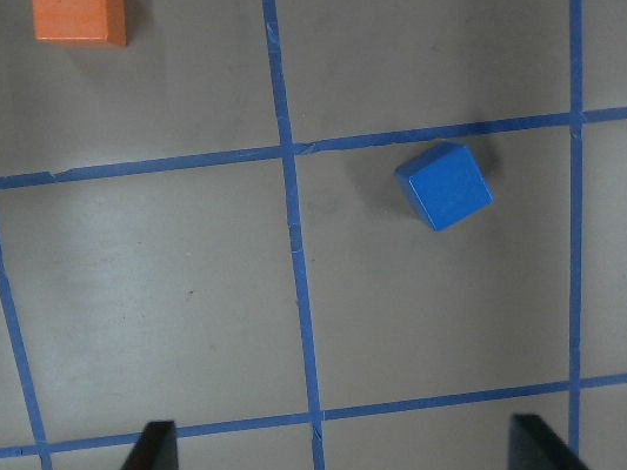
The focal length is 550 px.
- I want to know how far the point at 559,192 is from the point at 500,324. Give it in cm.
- 12.4 centimetres
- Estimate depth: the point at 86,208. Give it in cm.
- 43.9 centimetres
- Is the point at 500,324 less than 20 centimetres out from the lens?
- no
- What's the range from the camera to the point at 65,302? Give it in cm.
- 45.4 centimetres
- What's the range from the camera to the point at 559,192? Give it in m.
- 0.463 metres
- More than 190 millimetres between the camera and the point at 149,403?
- yes
